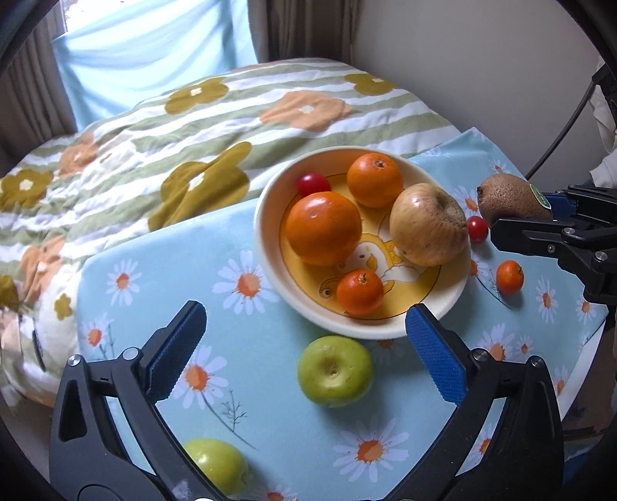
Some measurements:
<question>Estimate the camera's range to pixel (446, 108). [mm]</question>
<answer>772mm.</answer>
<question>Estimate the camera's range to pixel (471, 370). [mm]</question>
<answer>57mm.</answer>
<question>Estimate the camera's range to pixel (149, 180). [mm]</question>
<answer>526mm.</answer>
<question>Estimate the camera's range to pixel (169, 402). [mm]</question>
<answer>139mm.</answer>
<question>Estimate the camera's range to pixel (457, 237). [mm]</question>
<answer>156mm.</answer>
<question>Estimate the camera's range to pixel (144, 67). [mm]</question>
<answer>798mm.</answer>
